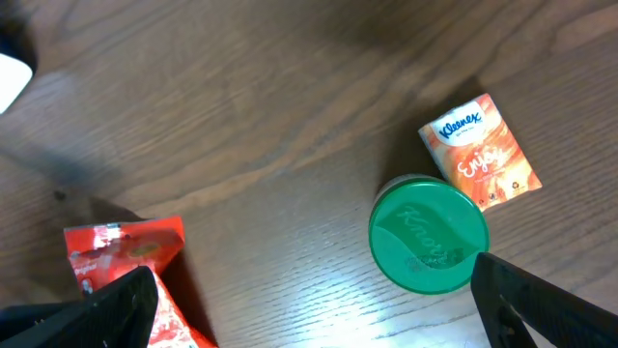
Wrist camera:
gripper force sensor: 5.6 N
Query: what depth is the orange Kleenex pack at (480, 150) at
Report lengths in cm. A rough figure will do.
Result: approximately 22 cm
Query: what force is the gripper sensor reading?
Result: the gripper force sensor reads 5.6 N.
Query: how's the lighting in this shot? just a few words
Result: bright, with some glare and shadows
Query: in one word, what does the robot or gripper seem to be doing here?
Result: grasping
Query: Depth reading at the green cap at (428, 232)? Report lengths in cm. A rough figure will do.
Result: approximately 17 cm
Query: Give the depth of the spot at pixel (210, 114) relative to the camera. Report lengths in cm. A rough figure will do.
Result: approximately 30 cm
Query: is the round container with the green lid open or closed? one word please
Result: closed
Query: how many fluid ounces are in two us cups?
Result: there are 16 us fluid ounces in two us cups.
